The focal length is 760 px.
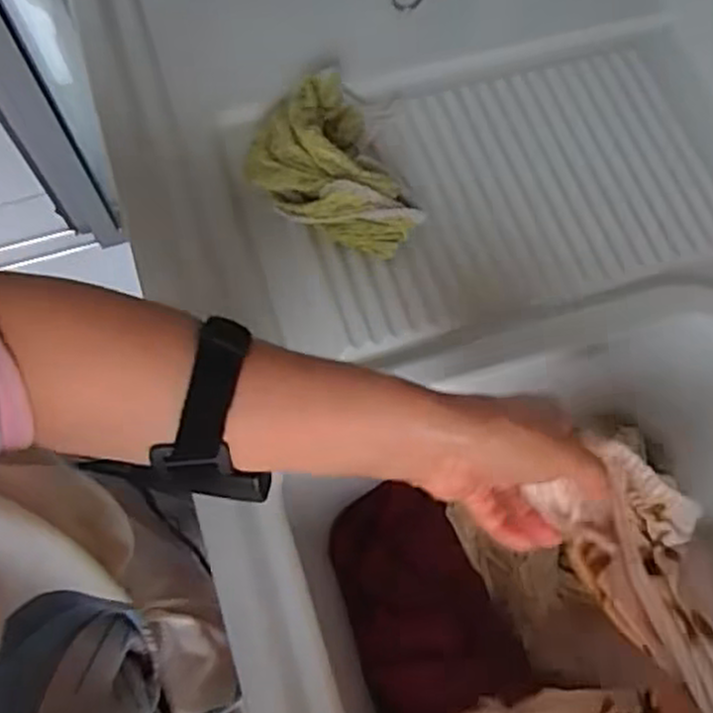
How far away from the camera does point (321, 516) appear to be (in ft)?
2.097

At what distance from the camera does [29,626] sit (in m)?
0.320

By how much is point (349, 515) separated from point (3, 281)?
39.4 cm

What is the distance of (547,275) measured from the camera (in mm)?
569

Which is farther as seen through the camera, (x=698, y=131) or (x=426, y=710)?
(x=698, y=131)

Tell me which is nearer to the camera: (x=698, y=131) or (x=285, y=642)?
(x=285, y=642)

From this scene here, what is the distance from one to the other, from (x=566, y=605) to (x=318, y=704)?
0.290 meters

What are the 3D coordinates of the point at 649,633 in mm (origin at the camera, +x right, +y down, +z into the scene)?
(146, 138, 378)

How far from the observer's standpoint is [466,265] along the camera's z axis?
566 millimetres

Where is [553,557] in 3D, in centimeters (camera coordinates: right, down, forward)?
(16.2, 16.5, 62.3)

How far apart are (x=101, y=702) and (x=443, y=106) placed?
1.592 feet

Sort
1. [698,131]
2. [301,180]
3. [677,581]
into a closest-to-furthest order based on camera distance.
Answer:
[677,581] < [301,180] < [698,131]

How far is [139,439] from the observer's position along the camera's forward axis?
1.102 ft

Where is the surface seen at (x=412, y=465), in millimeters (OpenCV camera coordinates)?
(26, 51, 354)

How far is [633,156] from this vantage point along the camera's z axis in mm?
623

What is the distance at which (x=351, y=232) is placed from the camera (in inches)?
20.86

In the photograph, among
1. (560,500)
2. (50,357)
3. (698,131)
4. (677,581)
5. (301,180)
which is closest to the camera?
(50,357)

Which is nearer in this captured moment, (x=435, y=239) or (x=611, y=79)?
(x=435, y=239)

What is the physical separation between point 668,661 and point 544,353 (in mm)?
212

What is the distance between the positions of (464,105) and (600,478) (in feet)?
1.153

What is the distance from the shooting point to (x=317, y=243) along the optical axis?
0.562 metres

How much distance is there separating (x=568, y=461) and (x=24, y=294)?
25.6 cm

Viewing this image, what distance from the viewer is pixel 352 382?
0.350 m
